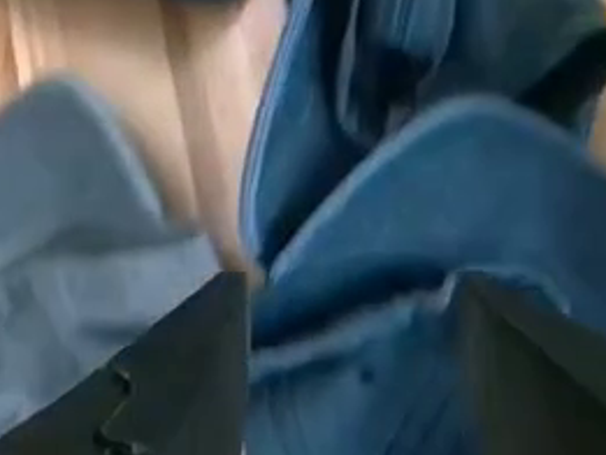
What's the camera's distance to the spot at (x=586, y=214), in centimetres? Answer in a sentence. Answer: Seen from the camera, the spot at (x=586, y=214) lies at a depth of 33.8 centimetres.
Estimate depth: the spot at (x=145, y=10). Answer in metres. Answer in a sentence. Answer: The z-distance from the camera to the spot at (x=145, y=10) is 0.421 metres.
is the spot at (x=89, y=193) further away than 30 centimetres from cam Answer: yes
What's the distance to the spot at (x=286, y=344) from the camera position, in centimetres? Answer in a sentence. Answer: The camera is separated from the spot at (x=286, y=344) by 33.3 centimetres.
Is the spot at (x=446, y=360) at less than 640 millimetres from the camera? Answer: yes
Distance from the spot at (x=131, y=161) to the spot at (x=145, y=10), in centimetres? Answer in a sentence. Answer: The direct distance between the spot at (x=145, y=10) and the spot at (x=131, y=161) works out to 12.0 centimetres.
